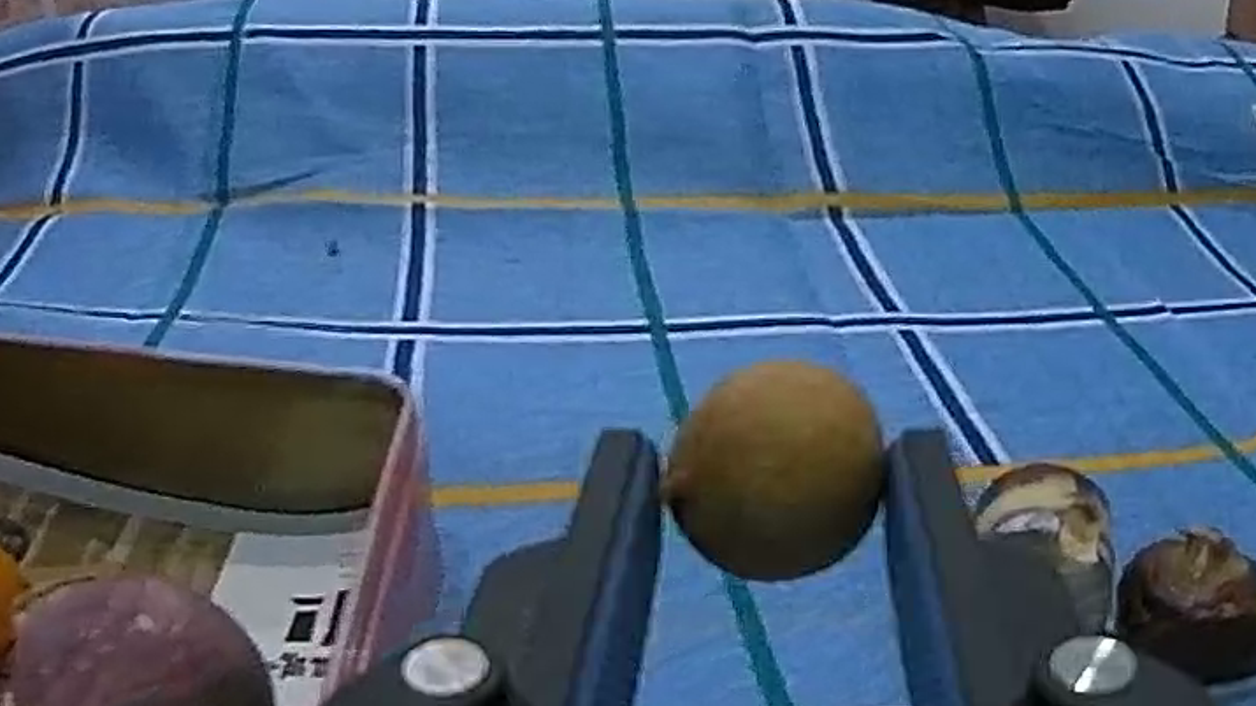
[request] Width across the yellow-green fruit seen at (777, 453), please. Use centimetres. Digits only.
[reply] 2.4
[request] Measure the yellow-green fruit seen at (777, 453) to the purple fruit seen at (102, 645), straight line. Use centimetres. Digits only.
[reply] 11.4
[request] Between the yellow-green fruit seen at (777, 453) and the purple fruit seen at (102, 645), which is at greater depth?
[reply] purple fruit
